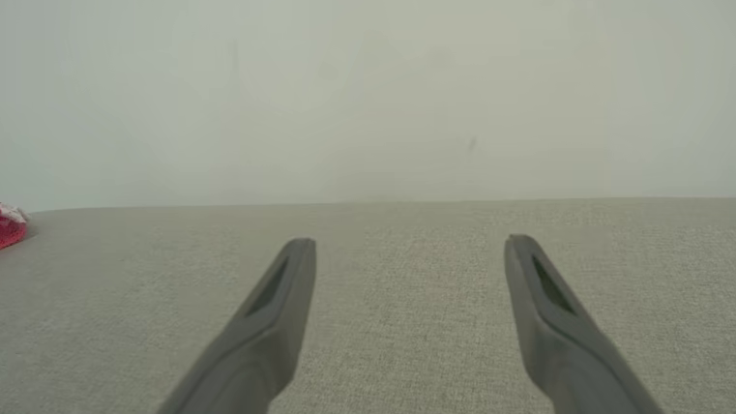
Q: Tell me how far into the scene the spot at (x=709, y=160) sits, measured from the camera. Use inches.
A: 17.7in.
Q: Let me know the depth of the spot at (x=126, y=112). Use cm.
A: 67.7cm.
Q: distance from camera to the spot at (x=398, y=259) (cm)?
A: 31.0cm.
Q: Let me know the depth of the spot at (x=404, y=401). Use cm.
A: 20.0cm.
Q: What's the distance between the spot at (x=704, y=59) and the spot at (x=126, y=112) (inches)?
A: 27.3in.
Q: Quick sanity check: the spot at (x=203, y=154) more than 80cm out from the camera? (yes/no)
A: No.
